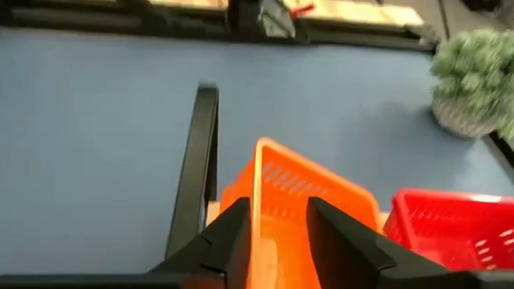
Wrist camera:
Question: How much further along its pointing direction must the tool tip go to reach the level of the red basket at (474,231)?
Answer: 126 millimetres

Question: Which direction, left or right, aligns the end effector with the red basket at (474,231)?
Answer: right

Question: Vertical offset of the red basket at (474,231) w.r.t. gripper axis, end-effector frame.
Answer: 91 millimetres down

